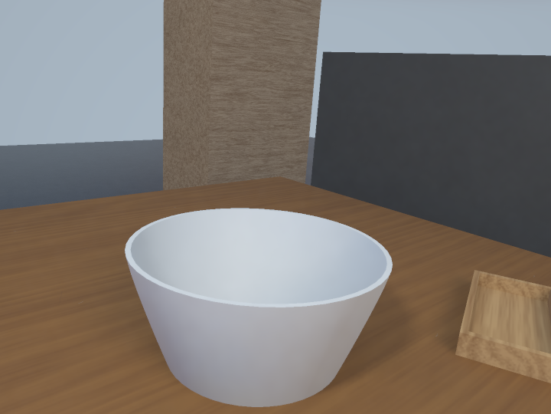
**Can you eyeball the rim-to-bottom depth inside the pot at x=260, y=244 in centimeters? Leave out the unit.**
6.1

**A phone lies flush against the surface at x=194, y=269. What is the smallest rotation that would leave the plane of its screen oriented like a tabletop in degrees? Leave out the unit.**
72

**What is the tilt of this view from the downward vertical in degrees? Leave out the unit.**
74

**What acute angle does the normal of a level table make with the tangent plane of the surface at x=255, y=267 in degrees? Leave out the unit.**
19

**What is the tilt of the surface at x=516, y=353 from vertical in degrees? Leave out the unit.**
1

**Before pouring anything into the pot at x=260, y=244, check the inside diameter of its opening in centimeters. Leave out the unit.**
13.6

